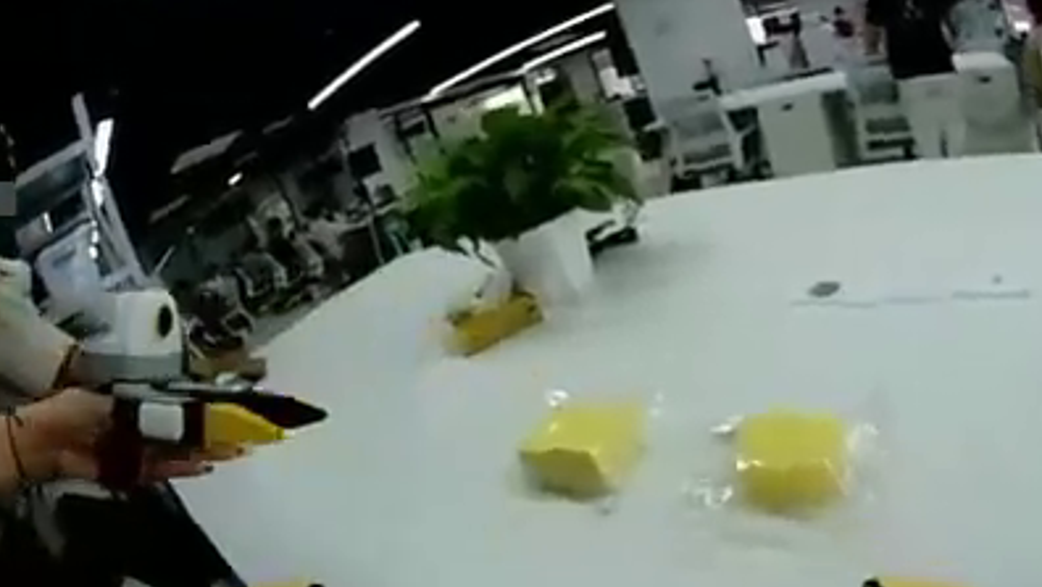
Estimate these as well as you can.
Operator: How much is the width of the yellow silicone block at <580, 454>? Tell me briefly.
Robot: Edge to edge, the yellow silicone block at <580, 454> spans 10.1 cm.
